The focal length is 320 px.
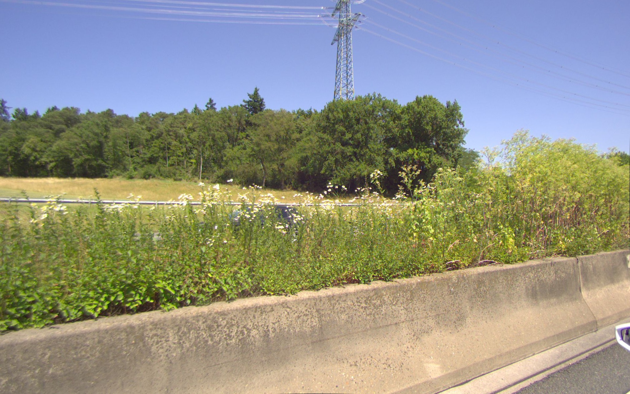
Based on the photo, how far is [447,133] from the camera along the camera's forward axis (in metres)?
63.3

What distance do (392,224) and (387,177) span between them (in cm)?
6651

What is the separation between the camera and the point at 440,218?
3.90m

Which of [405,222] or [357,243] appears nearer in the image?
[357,243]

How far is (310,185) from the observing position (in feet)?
223

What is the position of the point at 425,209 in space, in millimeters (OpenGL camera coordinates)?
(1335, -127, -4008)

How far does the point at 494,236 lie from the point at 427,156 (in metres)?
53.3

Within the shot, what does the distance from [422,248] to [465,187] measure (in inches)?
51.1

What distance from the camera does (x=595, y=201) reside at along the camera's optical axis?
5531mm

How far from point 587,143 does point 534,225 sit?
86.5 inches

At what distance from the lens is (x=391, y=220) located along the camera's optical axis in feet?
14.1

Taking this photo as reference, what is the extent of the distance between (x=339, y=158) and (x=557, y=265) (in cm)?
5012

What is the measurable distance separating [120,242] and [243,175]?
245 ft

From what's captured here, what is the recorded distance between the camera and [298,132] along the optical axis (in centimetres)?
7115

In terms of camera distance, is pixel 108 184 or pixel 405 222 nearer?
pixel 405 222

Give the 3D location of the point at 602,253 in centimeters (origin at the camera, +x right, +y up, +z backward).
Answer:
(417, -76, -472)

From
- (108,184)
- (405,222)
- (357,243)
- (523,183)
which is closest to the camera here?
(357,243)

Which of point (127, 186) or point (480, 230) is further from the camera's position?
point (127, 186)

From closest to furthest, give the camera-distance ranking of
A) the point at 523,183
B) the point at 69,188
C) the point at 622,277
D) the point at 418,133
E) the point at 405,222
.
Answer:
the point at 405,222
the point at 523,183
the point at 622,277
the point at 418,133
the point at 69,188

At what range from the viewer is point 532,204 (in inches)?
200

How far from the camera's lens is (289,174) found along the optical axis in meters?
76.4

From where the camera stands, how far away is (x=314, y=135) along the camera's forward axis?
6417 centimetres

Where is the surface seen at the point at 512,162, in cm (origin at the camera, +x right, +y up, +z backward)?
(252, 46, -416)
